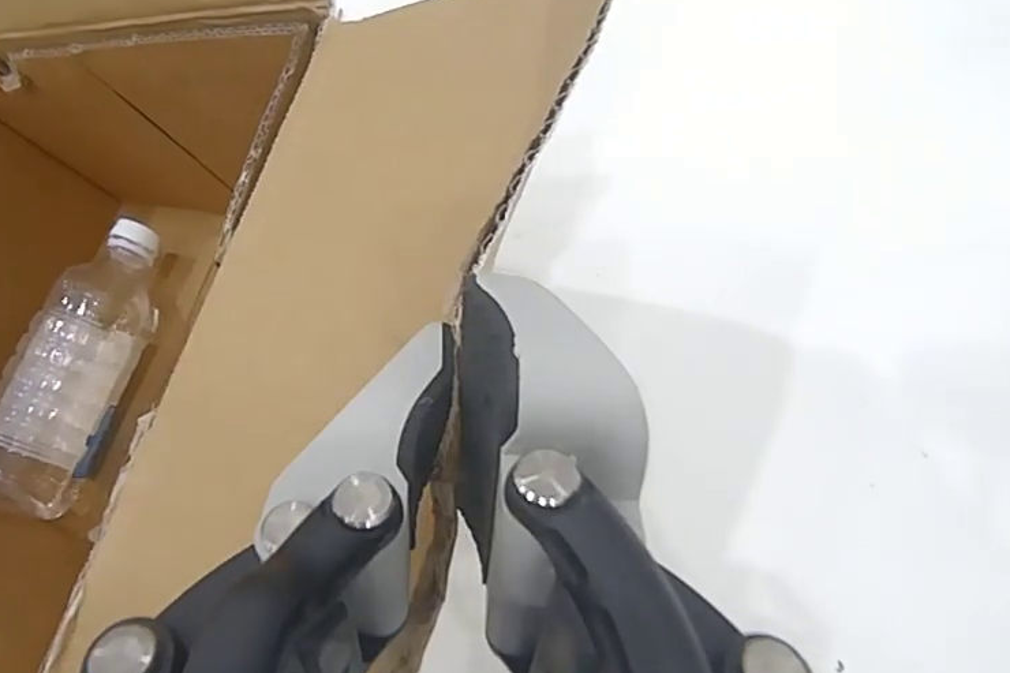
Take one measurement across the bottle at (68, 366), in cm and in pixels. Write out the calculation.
Real span ≈ 6.9 cm
Edges: (22, 341), (120, 395)
Span in the image = sqrt((120 - 22)^2 + (395 - 341)^2) = 112 px
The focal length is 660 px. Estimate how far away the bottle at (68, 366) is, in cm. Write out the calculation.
Depth = focal length * real span / span in the image = 660 * 6.9 / 112 = 40.7 cm
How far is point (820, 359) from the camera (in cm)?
27.1
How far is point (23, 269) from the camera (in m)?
0.431
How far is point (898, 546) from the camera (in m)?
0.238
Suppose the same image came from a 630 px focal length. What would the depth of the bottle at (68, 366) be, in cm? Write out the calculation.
Depth = focal length * real span / span in the image = 630 * 6.9 / 112 = 38.8 cm
